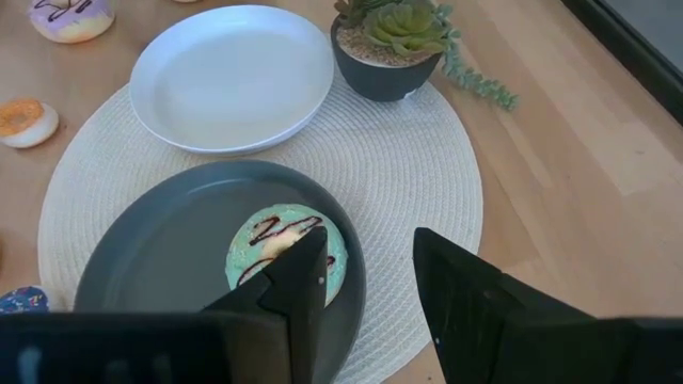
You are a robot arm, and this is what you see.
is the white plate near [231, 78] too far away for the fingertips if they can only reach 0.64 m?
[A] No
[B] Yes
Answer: A
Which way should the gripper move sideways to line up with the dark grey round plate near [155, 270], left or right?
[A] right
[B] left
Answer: B
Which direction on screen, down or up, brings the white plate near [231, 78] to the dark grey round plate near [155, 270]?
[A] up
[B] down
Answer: B
